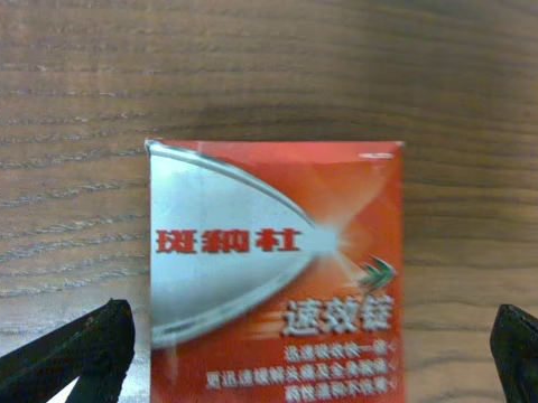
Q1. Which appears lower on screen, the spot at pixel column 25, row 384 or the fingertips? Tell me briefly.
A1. The spot at pixel column 25, row 384 is lower in the photo.

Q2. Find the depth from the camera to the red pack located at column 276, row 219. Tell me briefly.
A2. 0.094 metres or so.

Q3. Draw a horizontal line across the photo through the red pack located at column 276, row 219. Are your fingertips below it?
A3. Yes.

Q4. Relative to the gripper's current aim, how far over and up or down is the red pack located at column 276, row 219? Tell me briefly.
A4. It needs 0.009 metres left and 0.027 metres up.

